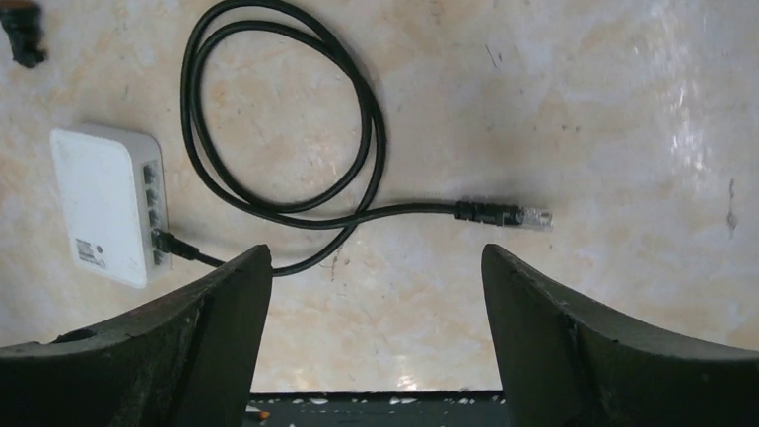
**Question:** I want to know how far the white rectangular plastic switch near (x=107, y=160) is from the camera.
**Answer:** 26.0 cm

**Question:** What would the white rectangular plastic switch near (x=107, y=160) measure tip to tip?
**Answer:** 10.6 cm

